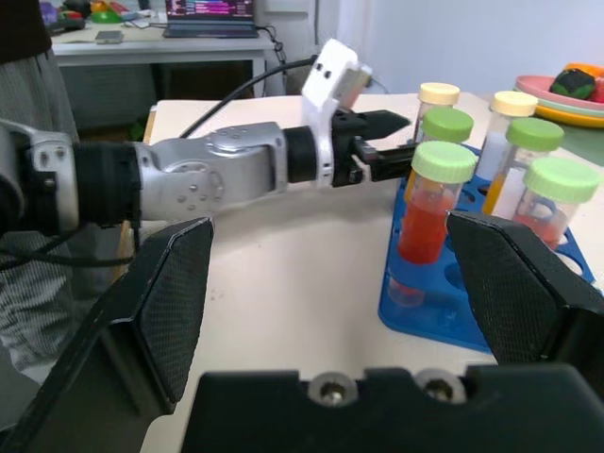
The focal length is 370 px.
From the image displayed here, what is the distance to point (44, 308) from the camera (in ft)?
2.455

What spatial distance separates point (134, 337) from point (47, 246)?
0.267m

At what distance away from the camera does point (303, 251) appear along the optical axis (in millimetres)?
311

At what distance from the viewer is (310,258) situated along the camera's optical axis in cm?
30.4

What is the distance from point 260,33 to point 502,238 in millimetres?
1367

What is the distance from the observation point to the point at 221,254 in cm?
30.1

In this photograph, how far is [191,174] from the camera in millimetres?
256

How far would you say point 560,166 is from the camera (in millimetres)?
199

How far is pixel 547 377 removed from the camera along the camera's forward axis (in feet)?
0.160

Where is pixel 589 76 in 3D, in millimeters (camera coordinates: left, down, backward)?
(-450, -229, -576)

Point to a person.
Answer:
(23,57)

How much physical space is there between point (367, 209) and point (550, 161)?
0.179 m

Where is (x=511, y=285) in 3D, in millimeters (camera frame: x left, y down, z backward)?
(-42, 12, -74)

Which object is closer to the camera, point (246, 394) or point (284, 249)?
point (246, 394)

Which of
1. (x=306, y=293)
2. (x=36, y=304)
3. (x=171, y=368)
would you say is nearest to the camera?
(x=171, y=368)

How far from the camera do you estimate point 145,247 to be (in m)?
0.075

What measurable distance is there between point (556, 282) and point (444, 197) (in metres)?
0.154

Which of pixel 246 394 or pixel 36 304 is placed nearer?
pixel 246 394
